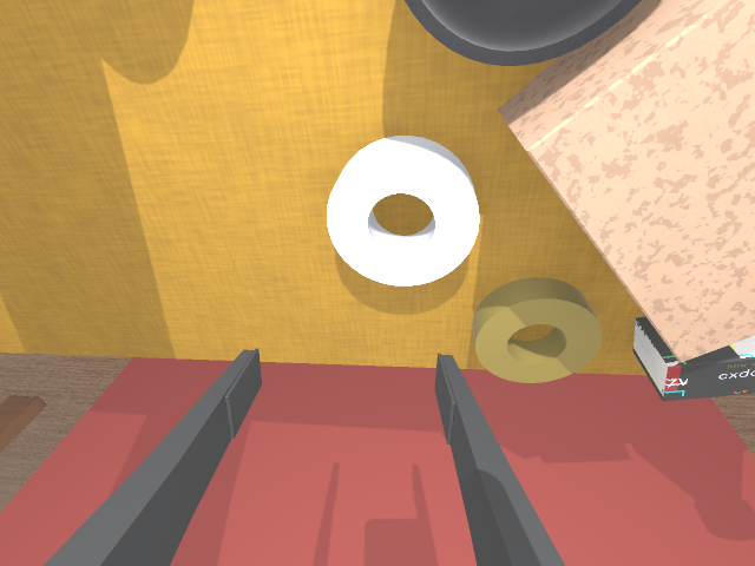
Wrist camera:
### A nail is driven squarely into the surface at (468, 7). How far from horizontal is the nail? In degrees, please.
35 deg

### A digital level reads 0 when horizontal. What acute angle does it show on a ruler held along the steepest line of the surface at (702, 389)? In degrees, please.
0 deg

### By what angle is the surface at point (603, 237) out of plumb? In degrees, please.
90 deg

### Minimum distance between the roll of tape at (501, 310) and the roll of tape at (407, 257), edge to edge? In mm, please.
37mm

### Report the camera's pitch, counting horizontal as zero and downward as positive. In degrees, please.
53 deg

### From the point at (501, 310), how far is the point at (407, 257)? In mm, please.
60mm

